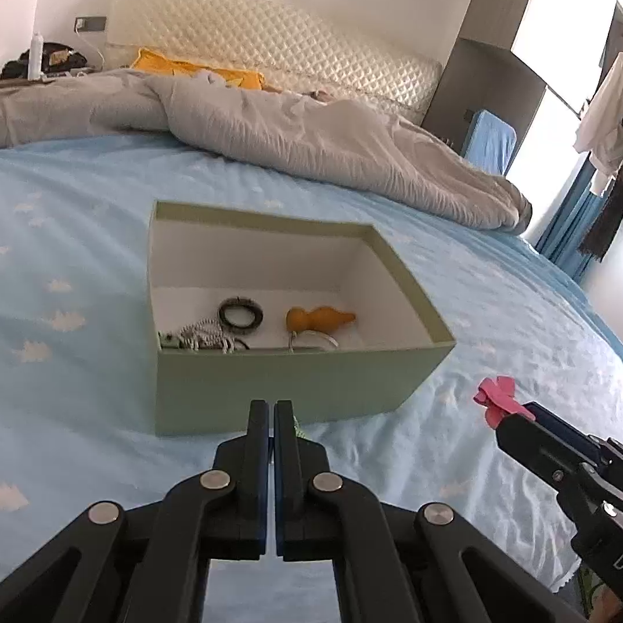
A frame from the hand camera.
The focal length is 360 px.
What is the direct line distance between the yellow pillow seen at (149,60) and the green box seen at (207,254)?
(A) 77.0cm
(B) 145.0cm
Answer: (B)
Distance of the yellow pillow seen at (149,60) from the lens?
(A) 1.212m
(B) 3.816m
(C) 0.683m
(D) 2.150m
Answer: (A)
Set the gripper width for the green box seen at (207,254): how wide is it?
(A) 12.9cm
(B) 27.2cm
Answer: (B)
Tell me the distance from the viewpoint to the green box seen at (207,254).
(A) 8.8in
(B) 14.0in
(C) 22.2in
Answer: (B)
